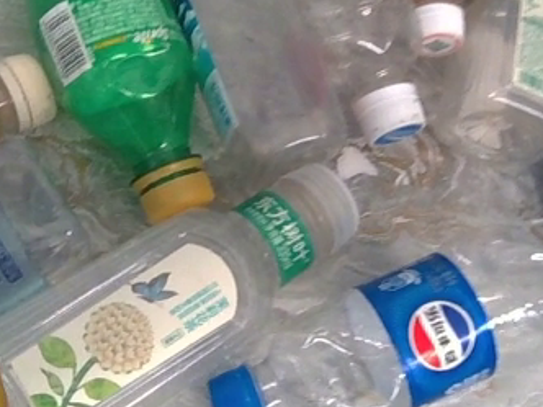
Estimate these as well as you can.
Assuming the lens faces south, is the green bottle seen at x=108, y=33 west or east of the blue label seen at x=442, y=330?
East.
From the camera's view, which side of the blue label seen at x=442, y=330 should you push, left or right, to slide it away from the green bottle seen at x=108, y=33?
Left.
